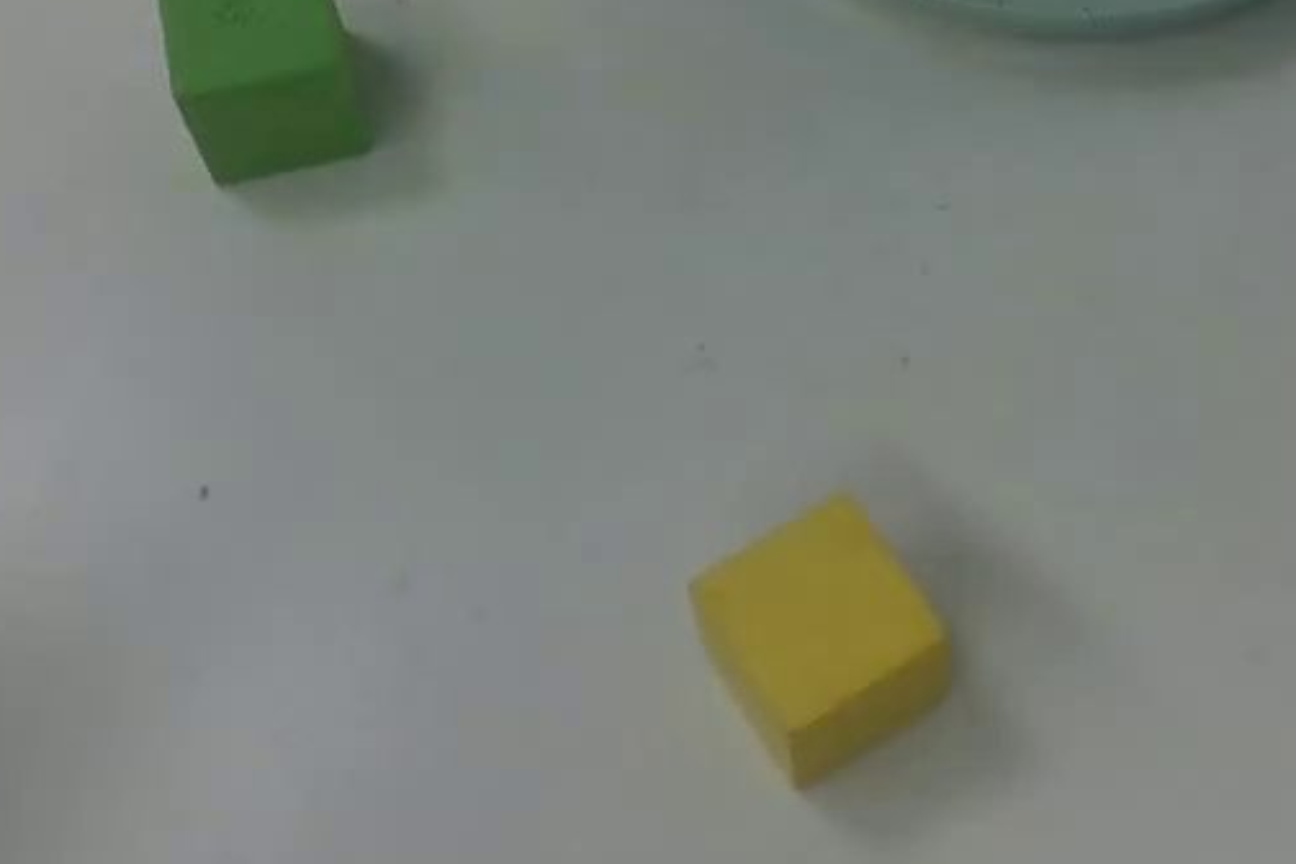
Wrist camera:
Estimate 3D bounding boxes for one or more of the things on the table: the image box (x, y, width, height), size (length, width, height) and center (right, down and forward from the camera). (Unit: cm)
1. yellow cube: [692, 496, 259, 291]; [3.8, 3.7, 3.6]; [3.3, 4.2, 44.2] cm

